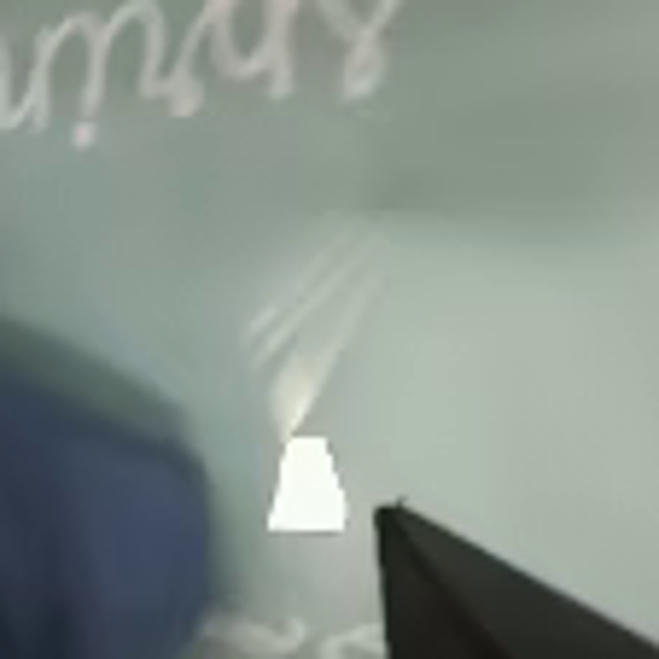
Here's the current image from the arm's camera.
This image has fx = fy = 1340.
**Question:** What's the depth of the spot at (422, 113) in this frame?
**Answer:** 19 centimeters

**Question:** How far back from the lens is the spot at (277, 381)?
**Answer:** 22 centimeters

**Question:** From where this photo was taken, how far away is the spot at (259, 352)?
**Answer:** 22 centimeters

**Question:** Estimate depth: the spot at (556, 434).
**Answer:** 21 centimeters

**Question:** how far between the spot at (277, 381) and the spot at (218, 294)
**Answer:** 2 centimeters

**Question:** how far away is the spot at (218, 294) from the camera in this shot
**Answer:** 22 centimeters

**Question:** how far away is the spot at (259, 352) from the spot at (422, 113)
**Answer:** 5 centimeters

**Question:** What's the camera's distance to the spot at (137, 352)?
**Answer:** 23 centimeters

